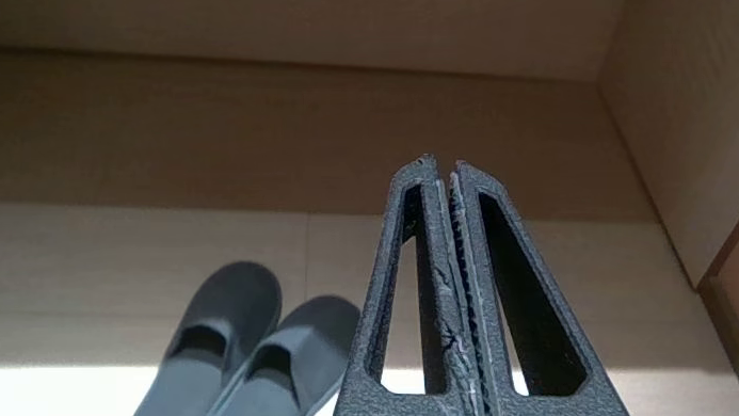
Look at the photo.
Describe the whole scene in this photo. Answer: A dark, textured two-fingered gripper points into a space with a light wood-look floor and brownish panels at the back and right. A pair of grey slippers sits at the lower left. Bright light falls across the bottom of the view, while the back is in shade.
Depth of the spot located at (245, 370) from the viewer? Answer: 81.6 centimeters.
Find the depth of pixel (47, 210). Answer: 99.5 centimeters.
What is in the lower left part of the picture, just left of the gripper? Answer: It is a pair of grey slip-on slippers.
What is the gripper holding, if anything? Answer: Nothing; its jaws are empty.
